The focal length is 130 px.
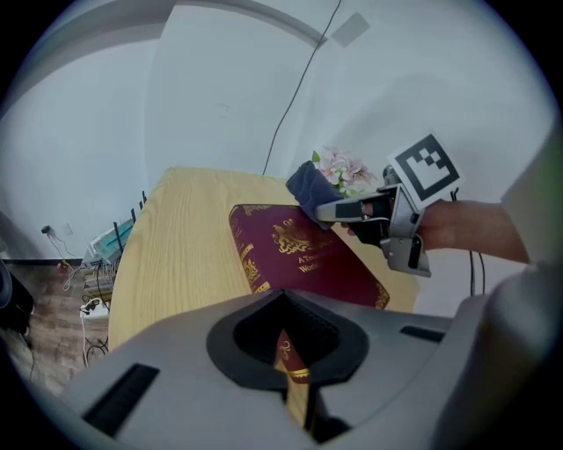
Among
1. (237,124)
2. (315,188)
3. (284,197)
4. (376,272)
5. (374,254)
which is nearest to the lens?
(315,188)

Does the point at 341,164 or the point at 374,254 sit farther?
the point at 374,254

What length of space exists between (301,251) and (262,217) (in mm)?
76

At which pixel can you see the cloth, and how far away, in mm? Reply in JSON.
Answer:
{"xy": [310, 186], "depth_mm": 191}

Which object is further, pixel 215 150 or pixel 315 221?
pixel 215 150

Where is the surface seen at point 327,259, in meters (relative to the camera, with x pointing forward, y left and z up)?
(0.164, -0.060, -0.045)

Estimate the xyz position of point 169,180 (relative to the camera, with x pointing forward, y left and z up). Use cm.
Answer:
(27.4, 29.0, 11.6)

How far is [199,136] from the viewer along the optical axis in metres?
0.433

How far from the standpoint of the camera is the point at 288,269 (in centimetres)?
13.6

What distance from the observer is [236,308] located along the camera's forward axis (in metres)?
0.072

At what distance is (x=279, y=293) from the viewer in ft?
0.324

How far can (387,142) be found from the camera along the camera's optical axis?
33.1 centimetres

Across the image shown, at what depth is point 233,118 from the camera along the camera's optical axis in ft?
1.458

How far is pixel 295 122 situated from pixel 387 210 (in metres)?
0.631

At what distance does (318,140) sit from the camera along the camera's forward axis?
1.925ft

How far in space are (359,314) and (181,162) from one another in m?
0.699

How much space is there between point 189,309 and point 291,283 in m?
0.109

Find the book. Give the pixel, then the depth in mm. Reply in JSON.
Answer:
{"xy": [299, 256], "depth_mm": 155}

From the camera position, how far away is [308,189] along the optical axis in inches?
7.57
